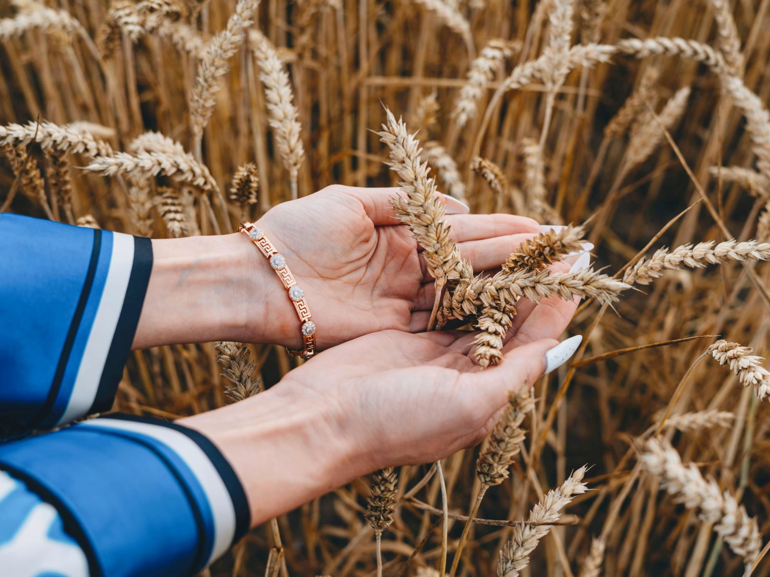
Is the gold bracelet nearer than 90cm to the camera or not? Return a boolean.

True

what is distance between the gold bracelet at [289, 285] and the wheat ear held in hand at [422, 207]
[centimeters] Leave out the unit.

10.2

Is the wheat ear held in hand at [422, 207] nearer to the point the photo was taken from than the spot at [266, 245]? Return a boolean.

True

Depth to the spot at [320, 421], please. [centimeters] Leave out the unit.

32.9

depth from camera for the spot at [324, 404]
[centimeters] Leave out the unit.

33.4

